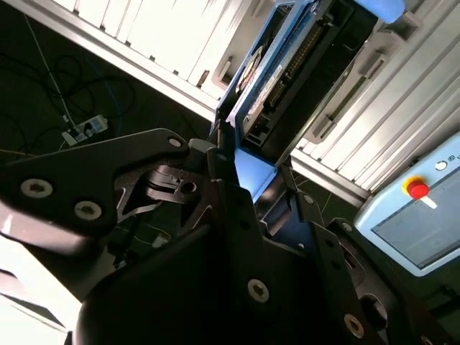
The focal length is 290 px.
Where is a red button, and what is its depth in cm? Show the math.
Position in the image: (417, 190)
Endpoints: (411, 196), (424, 183)
Apparent size = sqrt((424 - 411)^2 + (196 - 183)^2) = 18 px
Physical size ≈ 2.8 cm
Distance = focal length * physical size / apparent size = 290 * 2.8 / 18 = 45.1 cm
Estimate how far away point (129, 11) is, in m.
0.394
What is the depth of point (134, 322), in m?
0.054
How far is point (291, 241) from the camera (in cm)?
10.7
